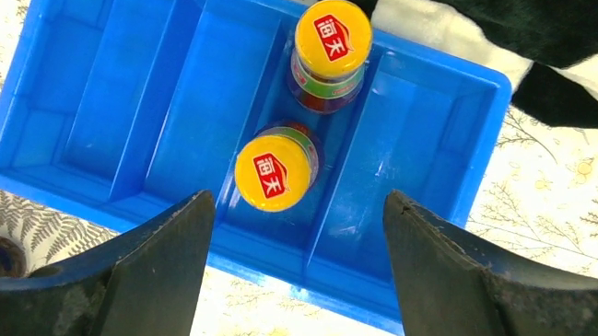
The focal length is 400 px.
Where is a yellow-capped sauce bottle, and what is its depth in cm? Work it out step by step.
Location: (334, 33)
Endpoints: (295, 47), (365, 64)
Size in pixels = √((365 - 295)² + (64 - 47)²) = 72 px
Physical size ≈ 3.1 cm
Depth = focal length · physical size / size in pixels = 400 · 3.1 / 72 = 17.2 cm
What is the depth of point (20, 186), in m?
0.290
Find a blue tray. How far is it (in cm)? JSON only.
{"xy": [146, 154], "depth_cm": 35.3}
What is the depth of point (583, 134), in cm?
35.5
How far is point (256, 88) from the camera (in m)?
0.335
